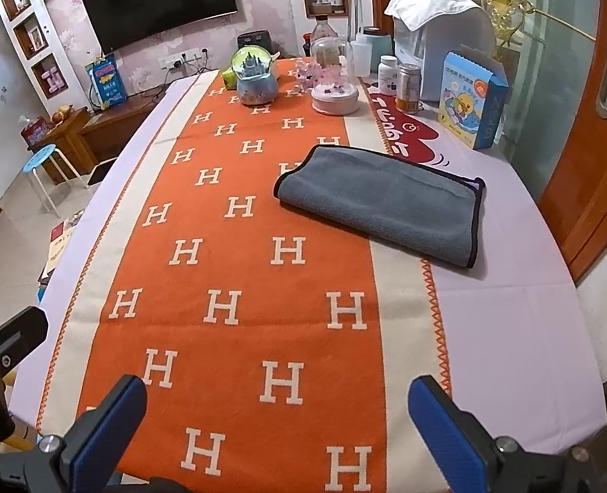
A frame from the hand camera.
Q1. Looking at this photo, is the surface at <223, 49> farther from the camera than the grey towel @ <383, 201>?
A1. Yes.

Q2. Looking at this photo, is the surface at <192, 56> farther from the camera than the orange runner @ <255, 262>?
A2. Yes.

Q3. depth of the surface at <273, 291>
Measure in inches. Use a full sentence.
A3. From where the picture was taken, the surface at <273, 291> is about 14.7 inches away.

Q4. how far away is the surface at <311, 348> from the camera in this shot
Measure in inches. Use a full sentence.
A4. In camera coordinates, the surface at <311, 348> has a depth of 12.7 inches.

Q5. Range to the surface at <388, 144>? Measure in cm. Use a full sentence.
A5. The camera is separated from the surface at <388, 144> by 55.6 centimetres.

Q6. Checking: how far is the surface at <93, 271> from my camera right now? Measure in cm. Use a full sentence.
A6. The range from the camera to the surface at <93, 271> is 42.3 centimetres.

